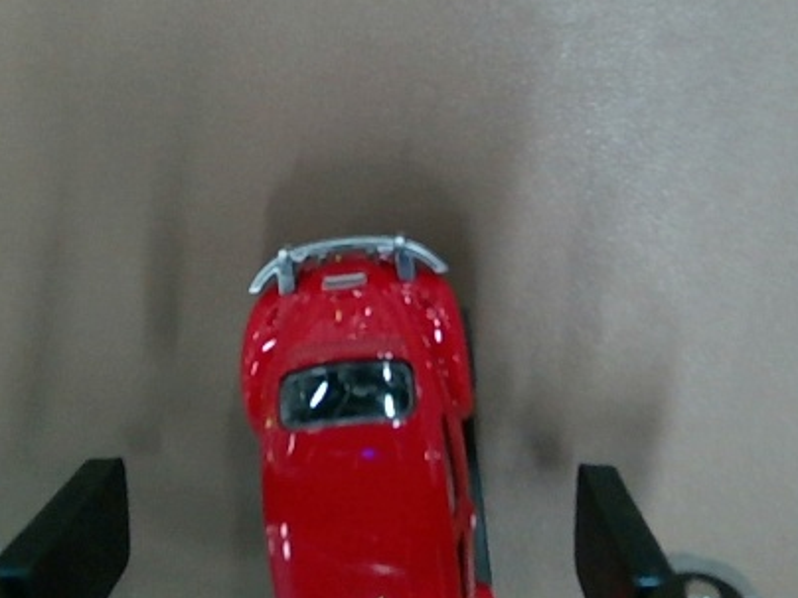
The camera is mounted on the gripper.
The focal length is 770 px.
Measured from the fingertips, the glossy red beetle toy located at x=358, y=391 is 4.5 centimeters away.
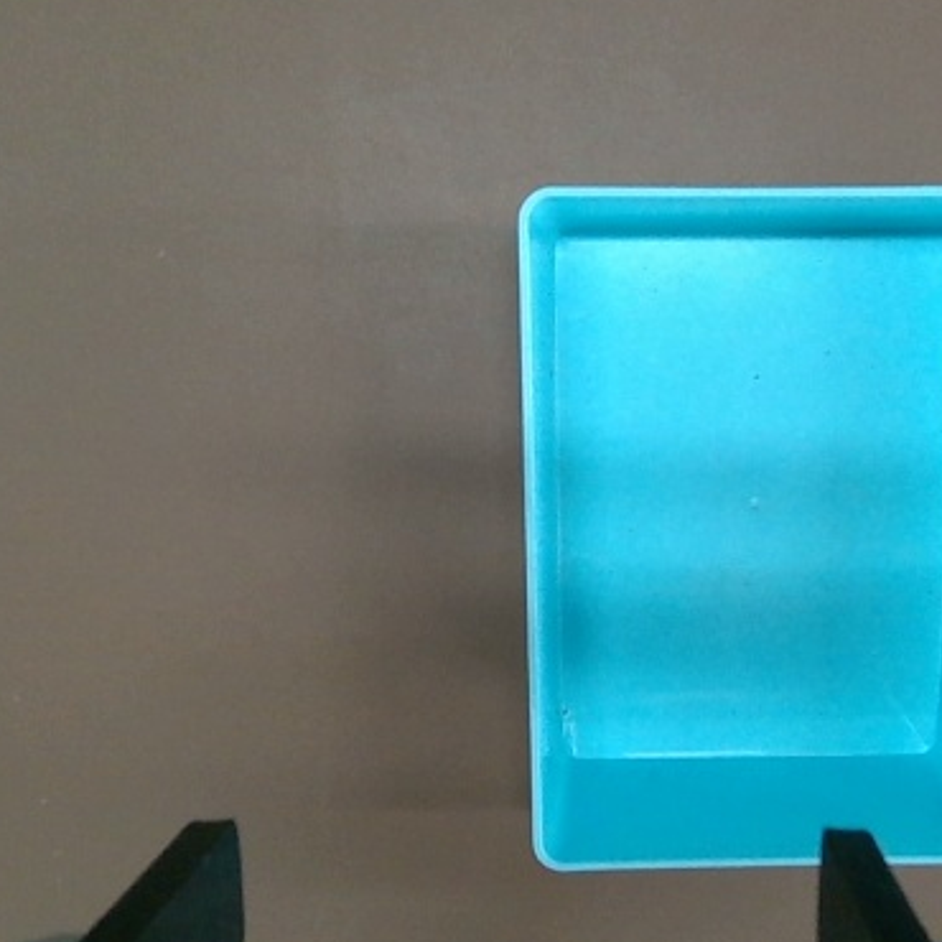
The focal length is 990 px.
Measured from the fingertips, the blue box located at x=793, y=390 is 40.8 centimeters away.
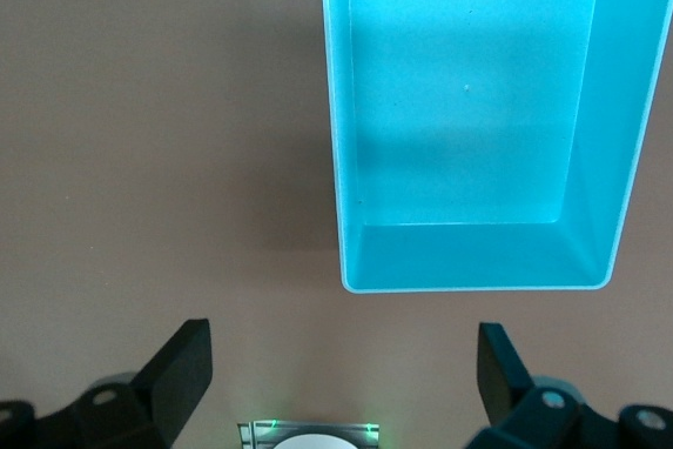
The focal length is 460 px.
Measured from the fingertips, the blue box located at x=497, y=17 is 33.6 centimeters away.
